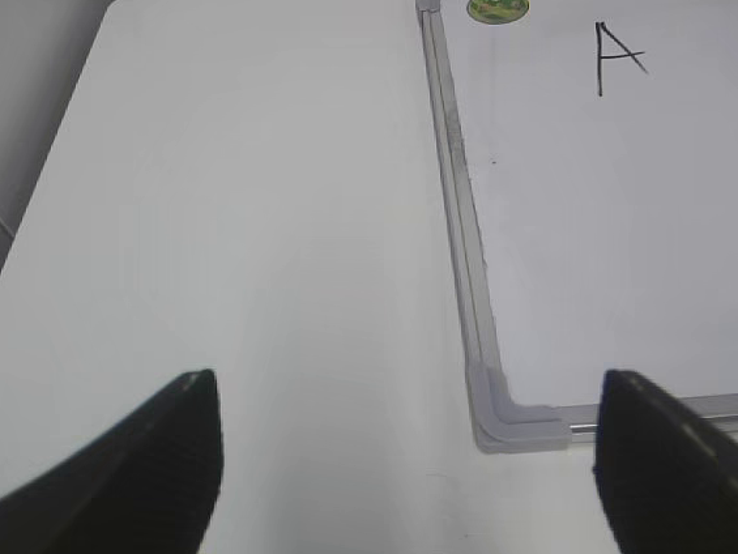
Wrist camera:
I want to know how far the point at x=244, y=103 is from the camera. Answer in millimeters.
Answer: About 542 mm.
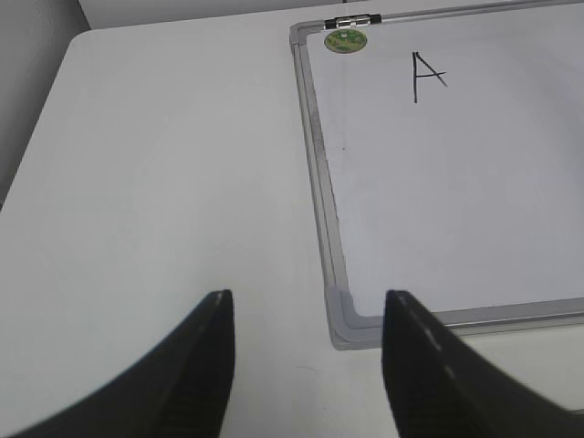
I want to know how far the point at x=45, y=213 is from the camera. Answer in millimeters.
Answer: About 448 mm.
